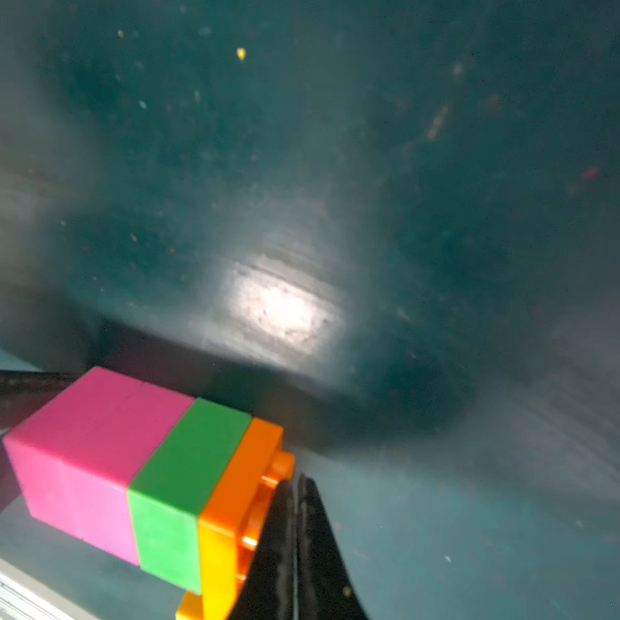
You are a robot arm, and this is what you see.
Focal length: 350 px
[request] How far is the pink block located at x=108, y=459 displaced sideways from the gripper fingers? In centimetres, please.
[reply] Left: 4.6 centimetres.
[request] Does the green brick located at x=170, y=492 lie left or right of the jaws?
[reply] Left.
